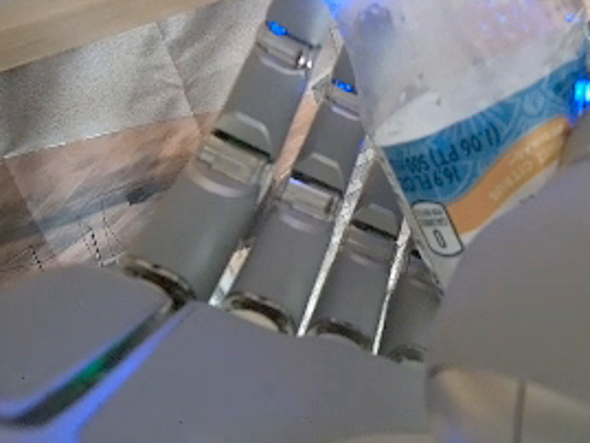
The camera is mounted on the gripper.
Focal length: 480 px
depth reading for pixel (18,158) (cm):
72
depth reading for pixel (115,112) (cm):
73
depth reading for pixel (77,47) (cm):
70
